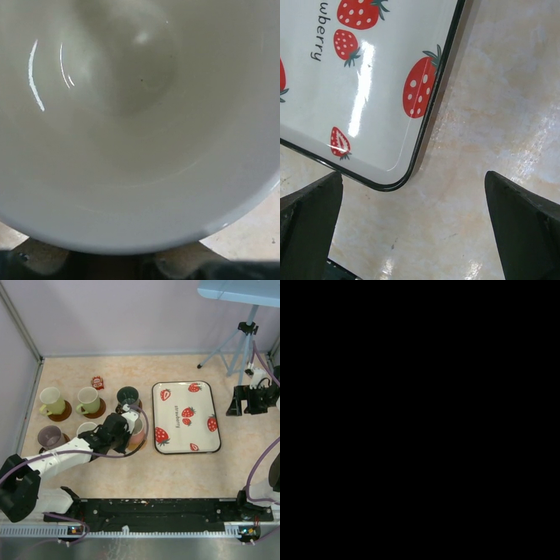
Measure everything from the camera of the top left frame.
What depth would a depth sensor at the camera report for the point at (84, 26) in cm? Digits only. 13.0
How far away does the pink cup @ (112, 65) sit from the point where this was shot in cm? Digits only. 14.1
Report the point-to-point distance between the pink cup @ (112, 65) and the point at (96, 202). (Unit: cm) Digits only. 7.5
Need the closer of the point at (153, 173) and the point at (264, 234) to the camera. point at (153, 173)
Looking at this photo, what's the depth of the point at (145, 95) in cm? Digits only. 14.4
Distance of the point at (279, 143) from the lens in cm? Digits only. 7.4
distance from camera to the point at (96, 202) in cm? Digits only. 7.8
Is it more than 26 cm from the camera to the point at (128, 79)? No
